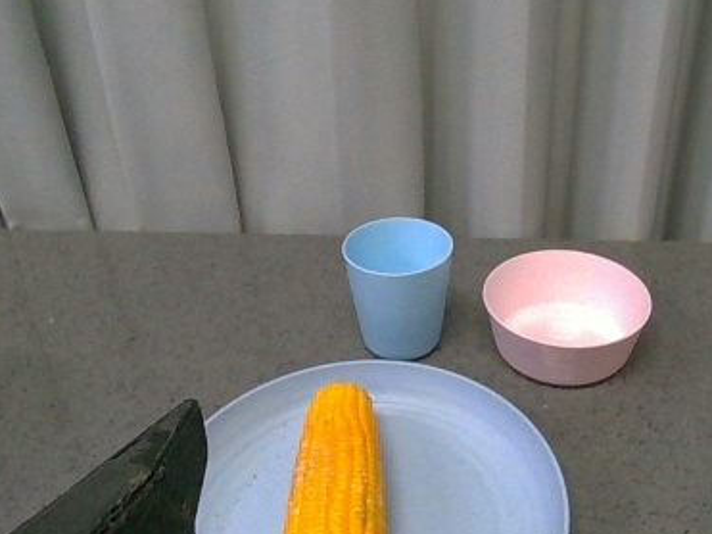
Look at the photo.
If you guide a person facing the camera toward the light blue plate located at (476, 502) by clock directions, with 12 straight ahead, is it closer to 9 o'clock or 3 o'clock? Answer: 9 o'clock
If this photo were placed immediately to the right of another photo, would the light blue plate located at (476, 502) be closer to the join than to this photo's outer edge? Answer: no
